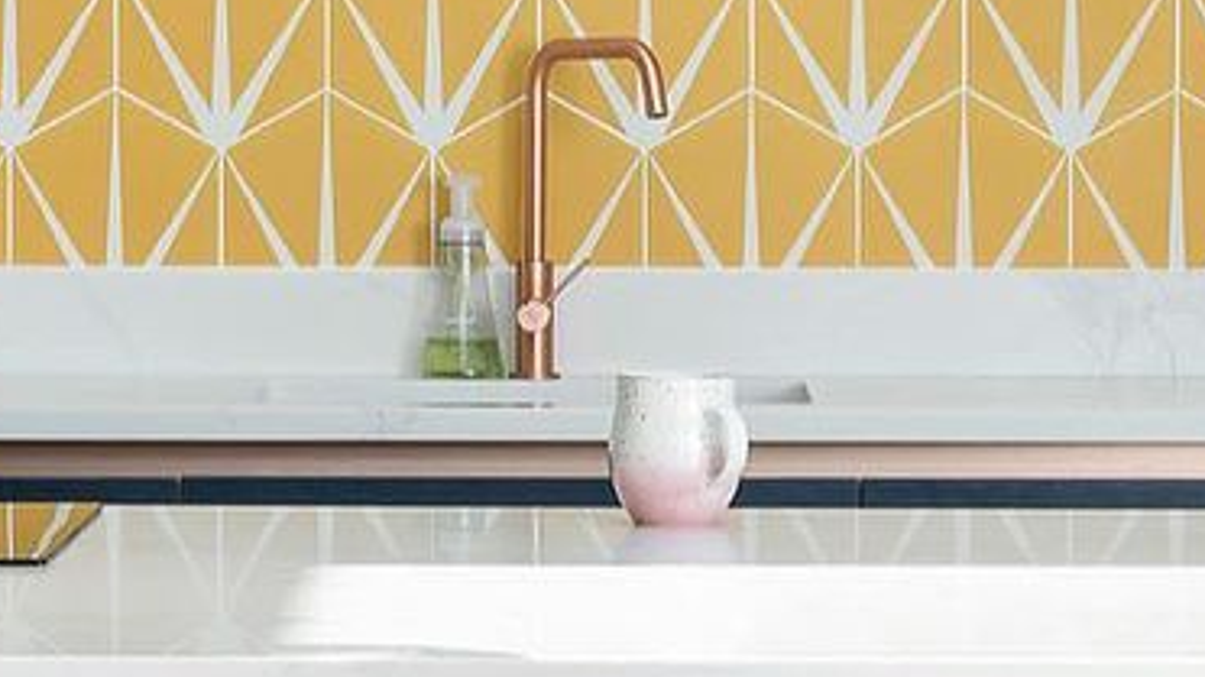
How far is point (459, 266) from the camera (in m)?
4.930
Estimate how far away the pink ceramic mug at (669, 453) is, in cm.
332.0
